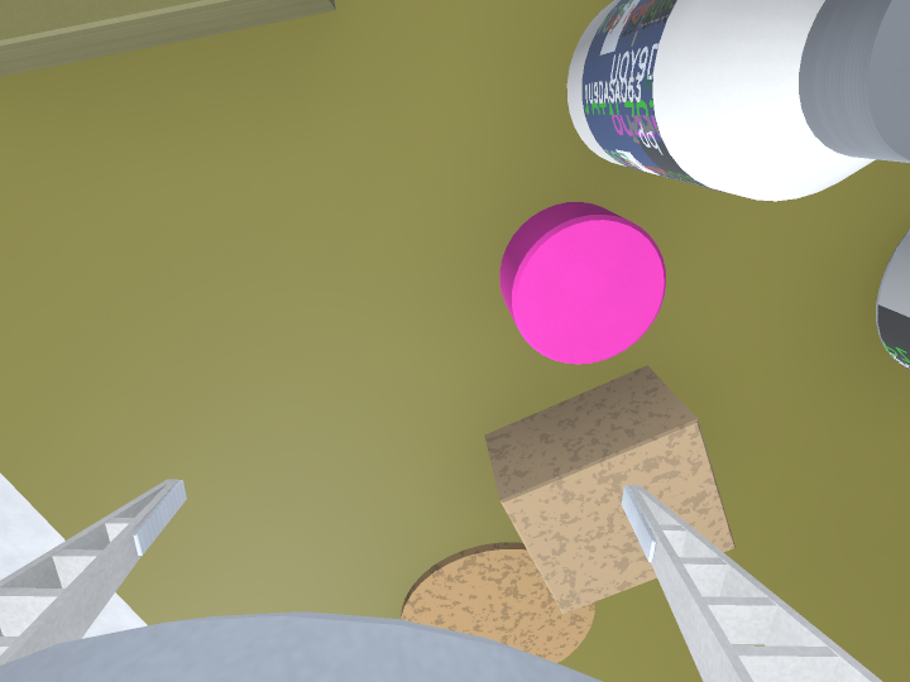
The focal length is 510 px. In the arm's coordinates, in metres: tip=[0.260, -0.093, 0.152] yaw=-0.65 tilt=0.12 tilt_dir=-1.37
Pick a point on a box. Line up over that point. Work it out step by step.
Box: at (587, 474)
Going straight down, the gripper lands at: (405, 329)
Error right in the image: about 0.059 m
Error up in the image: about -0.038 m
Image right, in the arm's axes = (cos(yaw), sin(yaw)) = (cos(-0.65), sin(-0.65)) = (0.796, -0.605)
Image up, in the arm's axes = (-sin(yaw), cos(yaw)) = (0.605, 0.796)
Move = error right * image right + error up * image up = 0.059 * (0.796, -0.605) + (-0.038) * (0.605, 0.796) = (0.024, -0.066) m
New position = tip + move = (0.260, -0.093) + (0.024, -0.066) = (0.284, -0.159) m
Length of the move = sqrt(0.024^2 + (-0.066)^2) = 0.070 m
Lined up already (within 0.02 m)? 0.070 >= 0.02, so no
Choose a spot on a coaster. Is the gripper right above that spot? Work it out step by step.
Coaster: at (497, 601)
Going straight down, the gripper lands at: (405, 329)
Error right in the image: about 0.039 m
Error up in the image: about -0.141 m
Image right, in the arm's axes = (cos(yaw), sin(yaw)) = (cos(-0.65), sin(-0.65)) = (0.796, -0.605)
Image up, in the arm's axes = (-sin(yaw), cos(yaw)) = (0.605, 0.796)
Move = error right * image right + error up * image up = 0.039 * (0.796, -0.605) + (-0.141) * (0.605, 0.796) = (-0.054, -0.136) m
New position = tip + move = (0.260, -0.093) + (-0.054, -0.136) = (0.206, -0.229) m
Length of the move = sqrt((-0.054)^2 + (-0.136)^2) = 0.146 m
Lined up (within 0.02 m)? 0.146 >= 0.02, so no
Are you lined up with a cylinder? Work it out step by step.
Cylinder: at (582, 282)
Going straight down, the gripper lands at: (405, 329)
Error right in the image: about 0.055 m
Error up in the image: about 0.025 m
Image right, in the arm's axes = (cos(yaw), sin(yaw)) = (cos(-0.65), sin(-0.65)) = (0.796, -0.605)
Image up, in the arm's axes = (-sin(yaw), cos(yaw)) = (0.605, 0.796)
Move = error right * image right + error up * image up = 0.055 * (0.796, -0.605) + 0.025 * (0.605, 0.796) = (0.059, -0.013) m
New position = tip + move = (0.260, -0.093) + (0.059, -0.013) = (0.319, -0.106) m
Length of the move = sqrt(0.059^2 + (-0.013)^2) = 0.060 m
Lined up (within 0.02 m)? 0.060 >= 0.02, so no
